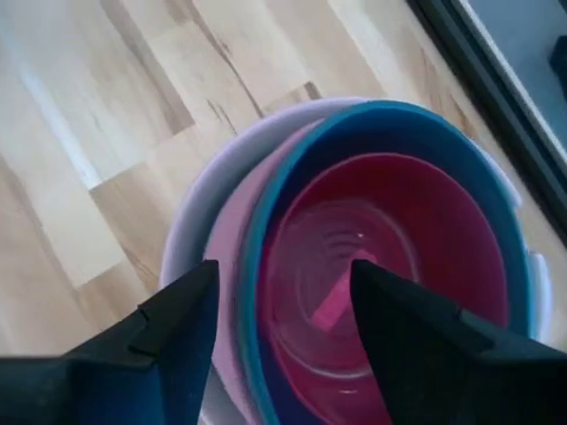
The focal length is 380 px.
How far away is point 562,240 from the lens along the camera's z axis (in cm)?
30.2

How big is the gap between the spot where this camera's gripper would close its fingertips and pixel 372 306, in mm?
25

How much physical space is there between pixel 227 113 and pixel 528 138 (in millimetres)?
217

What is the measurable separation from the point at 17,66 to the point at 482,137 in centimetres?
34.0

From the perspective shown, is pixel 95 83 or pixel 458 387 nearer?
pixel 458 387

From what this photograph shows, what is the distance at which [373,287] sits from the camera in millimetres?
93

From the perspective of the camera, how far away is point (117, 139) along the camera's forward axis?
25.8 cm

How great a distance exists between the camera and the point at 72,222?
0.248m

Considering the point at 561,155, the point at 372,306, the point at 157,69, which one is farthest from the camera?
the point at 561,155

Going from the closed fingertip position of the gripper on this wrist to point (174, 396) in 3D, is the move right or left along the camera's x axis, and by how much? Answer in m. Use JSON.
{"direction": "left", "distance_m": 0.020}

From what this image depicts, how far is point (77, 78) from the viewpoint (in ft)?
0.843

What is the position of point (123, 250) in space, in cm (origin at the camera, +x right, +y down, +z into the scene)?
(-10.8, 2.6, 25.2)

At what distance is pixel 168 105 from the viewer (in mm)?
265

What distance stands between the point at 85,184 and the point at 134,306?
89 millimetres

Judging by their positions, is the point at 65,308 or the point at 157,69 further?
the point at 157,69

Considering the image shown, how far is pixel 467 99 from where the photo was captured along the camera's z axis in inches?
11.81

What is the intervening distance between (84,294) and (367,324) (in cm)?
21.5

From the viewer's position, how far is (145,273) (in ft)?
0.830

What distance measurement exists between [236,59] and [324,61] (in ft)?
0.211

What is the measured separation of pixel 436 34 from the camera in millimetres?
298

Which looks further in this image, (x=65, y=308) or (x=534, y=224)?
(x=534, y=224)

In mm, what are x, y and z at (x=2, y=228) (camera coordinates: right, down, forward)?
(-187, 11, 241)

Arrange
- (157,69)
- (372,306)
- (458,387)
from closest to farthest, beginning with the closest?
1. (458,387)
2. (372,306)
3. (157,69)

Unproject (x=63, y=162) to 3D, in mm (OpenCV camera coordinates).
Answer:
(-150, -34, 251)

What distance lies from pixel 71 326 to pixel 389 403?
22.8 centimetres

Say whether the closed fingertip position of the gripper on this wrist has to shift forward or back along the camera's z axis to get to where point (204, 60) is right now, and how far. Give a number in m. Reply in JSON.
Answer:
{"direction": "forward", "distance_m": 0.163}

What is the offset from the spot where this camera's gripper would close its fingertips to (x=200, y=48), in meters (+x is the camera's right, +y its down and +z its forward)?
(-0.062, -0.136, 0.163)
